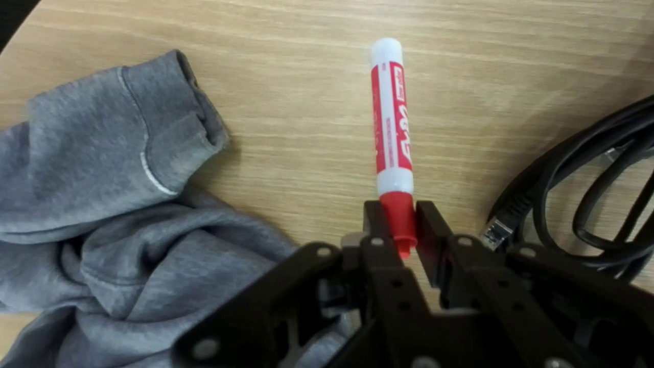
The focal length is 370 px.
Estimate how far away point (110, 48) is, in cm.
26.1
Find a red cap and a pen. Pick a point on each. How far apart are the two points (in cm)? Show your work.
Red cap: pixel (396, 200), depth ≈ 16.8 cm
Pen: pixel (394, 166), depth ≈ 17.4 cm
Difference across the image ≈ 1.5 cm
Depth difference = 17.4 − 16.8 = 0.6 cm
Distance = √(difference across the image² + depth difference²) = √(1.5² + 0.6²) = 1.6 cm
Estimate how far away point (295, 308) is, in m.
0.10
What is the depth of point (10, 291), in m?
0.24
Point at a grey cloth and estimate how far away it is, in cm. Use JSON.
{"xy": [130, 252], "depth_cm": 20.8}
